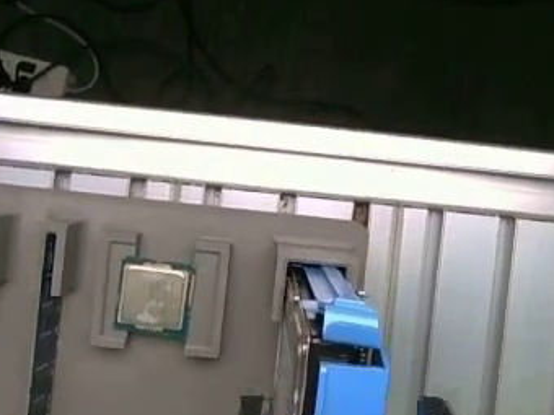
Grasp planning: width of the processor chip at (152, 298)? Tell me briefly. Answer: roughly 3.4cm
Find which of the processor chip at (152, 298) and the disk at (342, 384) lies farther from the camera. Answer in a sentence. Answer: The processor chip is the farther one.
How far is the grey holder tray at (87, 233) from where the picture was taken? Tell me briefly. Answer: Looks like 32.9cm.
